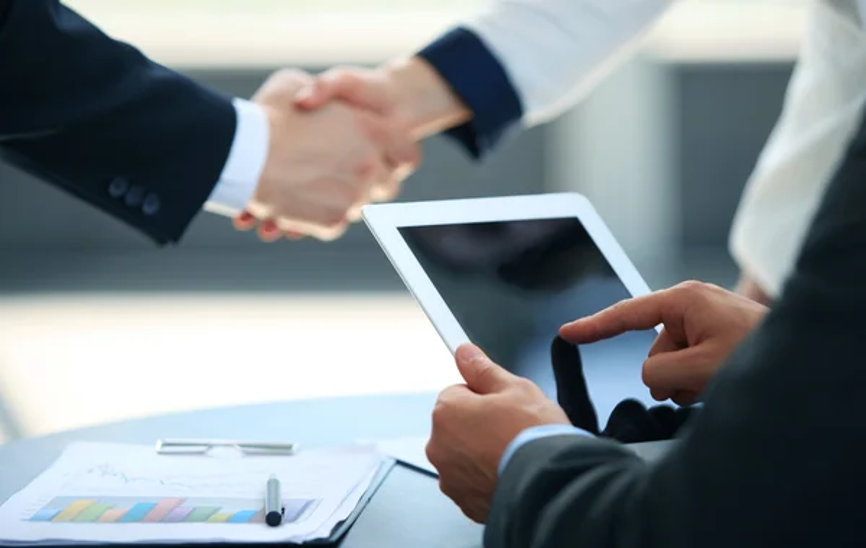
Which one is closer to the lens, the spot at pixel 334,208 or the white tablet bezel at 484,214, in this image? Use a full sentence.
Comparing how far the spot at pixel 334,208 and the white tablet bezel at 484,214 are from the camera, the nearer is the white tablet bezel at 484,214.

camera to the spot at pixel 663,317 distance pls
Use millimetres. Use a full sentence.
The spot at pixel 663,317 appears at a camera distance of 1290 mm.

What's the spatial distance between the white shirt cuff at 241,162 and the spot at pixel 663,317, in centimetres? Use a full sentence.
From the white shirt cuff at 241,162 to the spot at pixel 663,317 it is 65 cm.

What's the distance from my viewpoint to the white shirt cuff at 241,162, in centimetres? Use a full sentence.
Measured from the camera, the white shirt cuff at 241,162 is 182 cm away.

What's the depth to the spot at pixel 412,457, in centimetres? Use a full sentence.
The range from the camera to the spot at pixel 412,457 is 133 cm.

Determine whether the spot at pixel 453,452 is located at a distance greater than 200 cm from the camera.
No

